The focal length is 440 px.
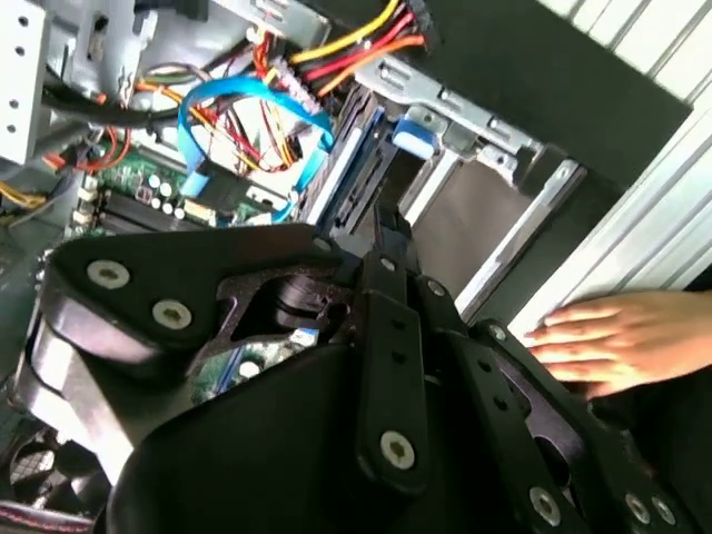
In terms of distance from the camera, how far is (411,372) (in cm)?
8.2

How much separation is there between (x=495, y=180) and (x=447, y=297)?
159 millimetres

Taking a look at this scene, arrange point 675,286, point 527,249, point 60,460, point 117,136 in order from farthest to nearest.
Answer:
point 675,286, point 60,460, point 117,136, point 527,249

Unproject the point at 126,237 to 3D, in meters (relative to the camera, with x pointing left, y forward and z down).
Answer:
(0.042, 0.081, -0.005)

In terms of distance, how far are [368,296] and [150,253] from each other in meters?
0.046

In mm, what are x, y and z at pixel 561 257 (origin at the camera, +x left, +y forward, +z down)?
(-89, 190, -3)

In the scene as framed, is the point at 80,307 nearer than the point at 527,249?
Yes

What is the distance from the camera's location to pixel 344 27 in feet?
0.478

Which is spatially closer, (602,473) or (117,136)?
(602,473)

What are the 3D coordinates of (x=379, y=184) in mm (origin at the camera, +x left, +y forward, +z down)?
(-11, 191, -35)

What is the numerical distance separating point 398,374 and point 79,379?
5.3cm

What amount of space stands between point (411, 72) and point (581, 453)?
0.417ft

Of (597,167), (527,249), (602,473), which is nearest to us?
(602,473)

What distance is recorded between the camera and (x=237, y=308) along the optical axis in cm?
9.8

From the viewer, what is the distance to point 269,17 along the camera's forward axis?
0.144 meters

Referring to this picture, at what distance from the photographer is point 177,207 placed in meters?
0.335

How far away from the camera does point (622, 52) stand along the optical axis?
310 millimetres

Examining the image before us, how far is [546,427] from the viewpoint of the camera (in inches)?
4.05

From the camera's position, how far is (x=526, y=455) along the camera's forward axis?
7.5 cm

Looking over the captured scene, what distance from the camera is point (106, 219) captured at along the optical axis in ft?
1.112

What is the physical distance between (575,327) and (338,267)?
1.201 ft

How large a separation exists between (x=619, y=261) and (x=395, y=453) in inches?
16.23

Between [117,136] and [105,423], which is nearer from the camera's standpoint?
[105,423]
